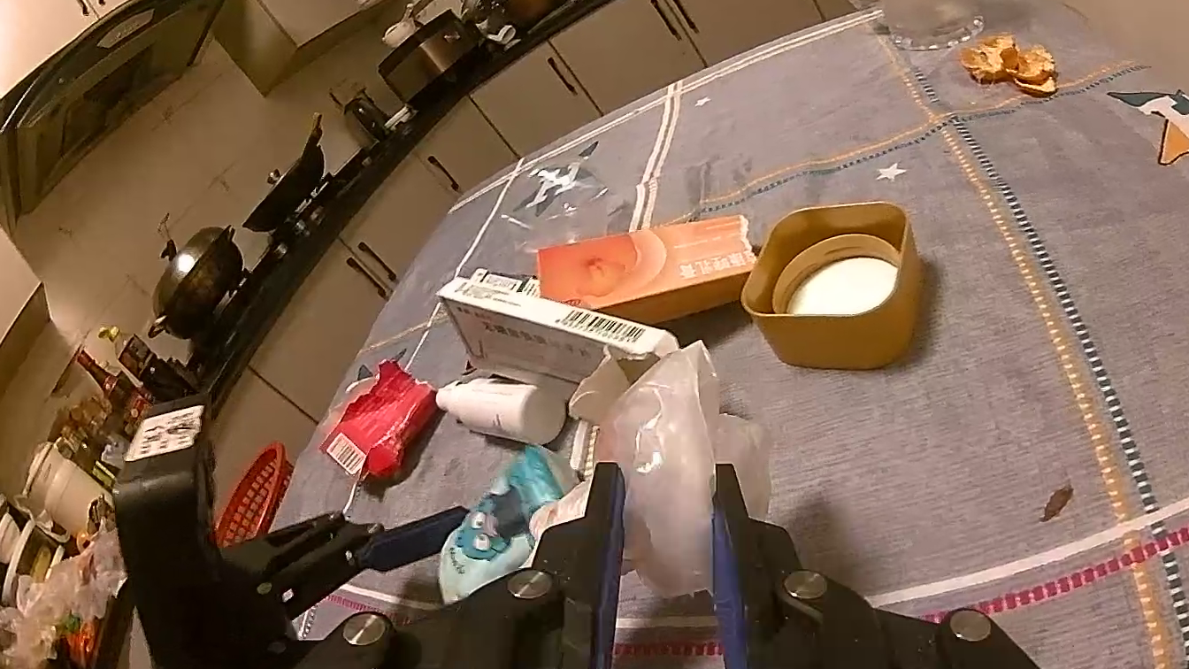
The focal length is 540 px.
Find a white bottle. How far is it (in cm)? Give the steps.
Location: (517, 411)
Edge pixels: (495, 436), (505, 380)
Size in pixels = √((505 − 495)² + (436 − 380)²) = 57 px
Actual size ≈ 2.8 cm
Distance = focal length × actual size / size in pixels = 540 × 2.8 / 57 = 26.5 cm
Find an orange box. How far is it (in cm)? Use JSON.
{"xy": [655, 275], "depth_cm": 24.2}
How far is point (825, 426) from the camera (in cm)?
18.9
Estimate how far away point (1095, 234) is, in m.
0.167
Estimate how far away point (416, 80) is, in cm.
153.7
